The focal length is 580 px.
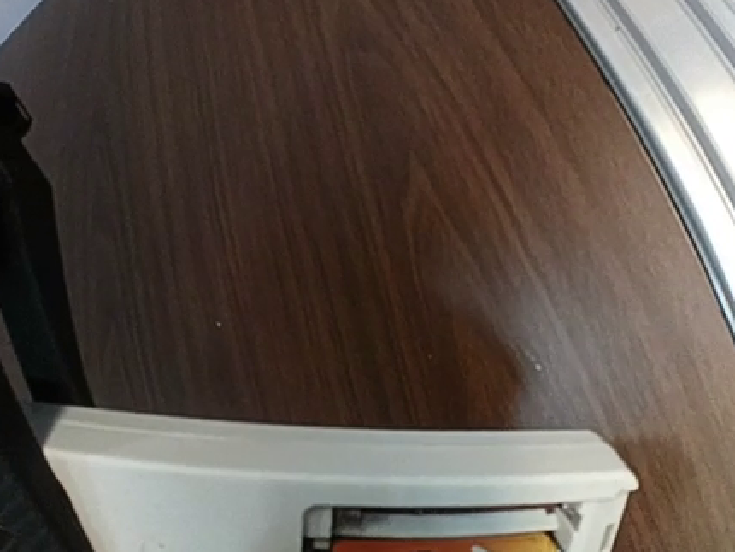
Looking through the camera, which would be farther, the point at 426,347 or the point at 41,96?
the point at 41,96

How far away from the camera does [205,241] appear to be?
0.28m

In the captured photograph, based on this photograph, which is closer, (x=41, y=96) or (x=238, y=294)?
(x=238, y=294)

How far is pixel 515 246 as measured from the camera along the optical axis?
204 mm

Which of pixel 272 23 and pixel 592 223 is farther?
pixel 272 23

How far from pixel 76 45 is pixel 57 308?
40.0 centimetres

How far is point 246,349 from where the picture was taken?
0.25 metres

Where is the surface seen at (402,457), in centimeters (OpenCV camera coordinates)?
(0.6, 3.0, 9.4)

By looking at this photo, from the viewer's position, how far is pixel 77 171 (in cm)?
35.2

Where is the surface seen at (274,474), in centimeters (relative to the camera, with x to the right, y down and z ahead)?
(-1.5, 3.1, 8.6)

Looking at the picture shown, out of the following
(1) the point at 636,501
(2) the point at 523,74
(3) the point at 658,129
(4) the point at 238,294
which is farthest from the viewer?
(4) the point at 238,294

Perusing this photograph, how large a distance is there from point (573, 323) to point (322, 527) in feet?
0.42

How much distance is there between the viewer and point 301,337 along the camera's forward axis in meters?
0.24

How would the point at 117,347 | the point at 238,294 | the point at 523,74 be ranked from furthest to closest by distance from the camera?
the point at 117,347 > the point at 238,294 > the point at 523,74

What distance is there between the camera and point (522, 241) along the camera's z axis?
0.20 metres

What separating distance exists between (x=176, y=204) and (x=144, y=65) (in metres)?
0.12

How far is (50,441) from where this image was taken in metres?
0.08

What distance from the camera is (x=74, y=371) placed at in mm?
103

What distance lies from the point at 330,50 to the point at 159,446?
22.8 cm

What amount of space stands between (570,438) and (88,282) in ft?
0.98

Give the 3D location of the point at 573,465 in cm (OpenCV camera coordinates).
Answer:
(3.7, 3.4, 9.5)

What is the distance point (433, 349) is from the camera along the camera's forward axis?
20.9 cm
